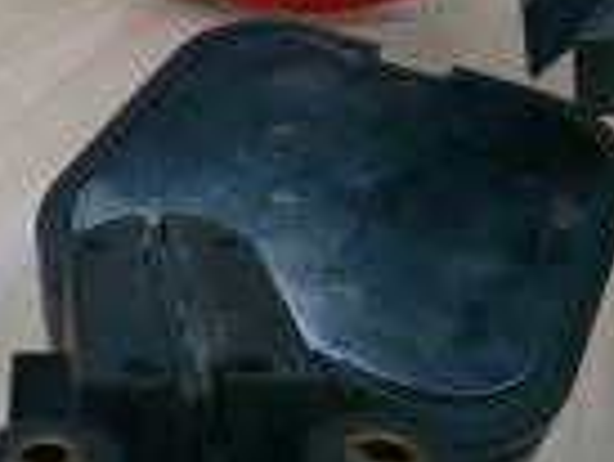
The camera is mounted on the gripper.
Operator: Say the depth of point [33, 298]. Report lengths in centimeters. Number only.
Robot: 23.9
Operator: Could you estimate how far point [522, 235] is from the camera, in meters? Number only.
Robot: 0.143
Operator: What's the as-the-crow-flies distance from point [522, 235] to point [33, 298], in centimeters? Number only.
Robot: 13.7
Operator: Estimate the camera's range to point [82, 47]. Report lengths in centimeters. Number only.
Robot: 32.7
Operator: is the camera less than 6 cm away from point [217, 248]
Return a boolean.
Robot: false
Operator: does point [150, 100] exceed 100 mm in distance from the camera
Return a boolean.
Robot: true
